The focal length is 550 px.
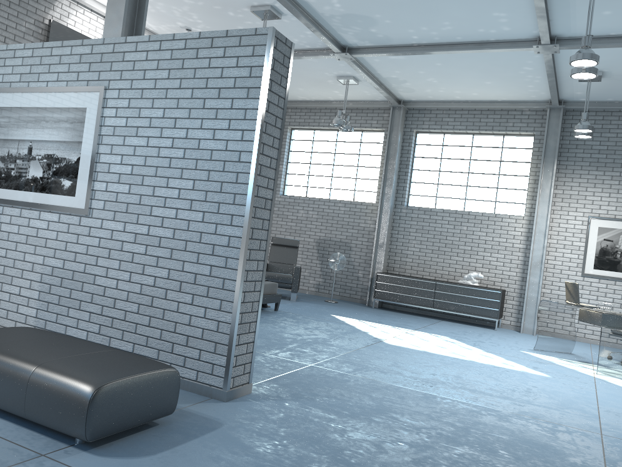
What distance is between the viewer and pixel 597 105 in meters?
9.20

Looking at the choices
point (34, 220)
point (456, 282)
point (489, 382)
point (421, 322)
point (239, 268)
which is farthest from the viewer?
point (456, 282)

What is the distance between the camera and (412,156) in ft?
35.7

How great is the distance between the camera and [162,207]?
3992 mm

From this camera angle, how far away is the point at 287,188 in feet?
39.8

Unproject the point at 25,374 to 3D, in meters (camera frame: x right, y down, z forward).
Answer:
(-1.43, 0.71, 2.77)

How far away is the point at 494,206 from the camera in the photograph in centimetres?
1019

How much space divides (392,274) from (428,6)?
5057 millimetres

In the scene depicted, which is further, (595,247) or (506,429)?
(595,247)

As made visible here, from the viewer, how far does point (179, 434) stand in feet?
9.81

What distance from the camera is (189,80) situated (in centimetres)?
396

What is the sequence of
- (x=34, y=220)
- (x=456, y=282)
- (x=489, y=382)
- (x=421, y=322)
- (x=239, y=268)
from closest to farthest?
(x=239, y=268), (x=34, y=220), (x=489, y=382), (x=421, y=322), (x=456, y=282)

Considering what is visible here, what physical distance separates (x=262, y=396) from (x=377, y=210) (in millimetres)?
7469

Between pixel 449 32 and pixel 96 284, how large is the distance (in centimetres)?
539

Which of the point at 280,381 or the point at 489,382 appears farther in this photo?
the point at 489,382

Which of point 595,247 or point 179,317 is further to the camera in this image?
point 595,247

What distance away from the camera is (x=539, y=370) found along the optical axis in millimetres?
6202

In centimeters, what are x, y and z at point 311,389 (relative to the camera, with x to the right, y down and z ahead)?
(0, 119, 421)

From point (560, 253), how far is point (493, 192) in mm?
1598

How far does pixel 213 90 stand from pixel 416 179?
7.55m

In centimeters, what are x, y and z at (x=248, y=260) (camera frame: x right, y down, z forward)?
(-42, 18, 372)

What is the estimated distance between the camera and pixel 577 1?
19.4ft

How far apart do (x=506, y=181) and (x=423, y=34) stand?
3.89 metres
